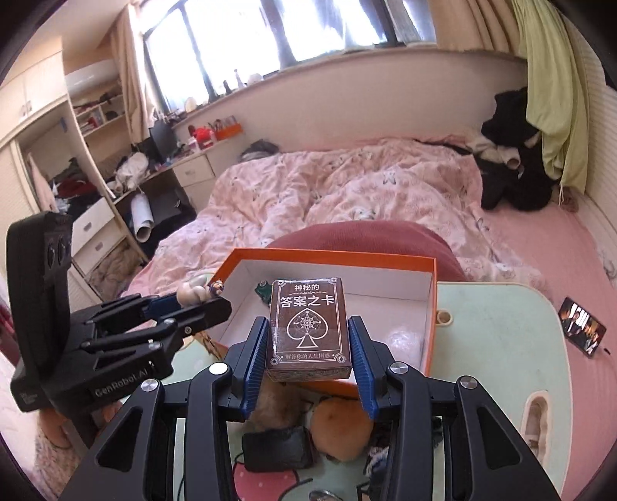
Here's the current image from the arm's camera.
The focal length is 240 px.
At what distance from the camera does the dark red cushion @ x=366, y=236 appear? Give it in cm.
35 cm

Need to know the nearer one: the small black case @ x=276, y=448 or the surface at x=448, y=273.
The small black case @ x=276, y=448

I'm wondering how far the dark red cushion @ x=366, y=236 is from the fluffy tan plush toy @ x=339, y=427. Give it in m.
0.27 m

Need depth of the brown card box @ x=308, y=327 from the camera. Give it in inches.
4 in

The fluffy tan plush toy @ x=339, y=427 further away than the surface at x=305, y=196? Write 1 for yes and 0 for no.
0

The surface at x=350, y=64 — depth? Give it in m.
0.93 m

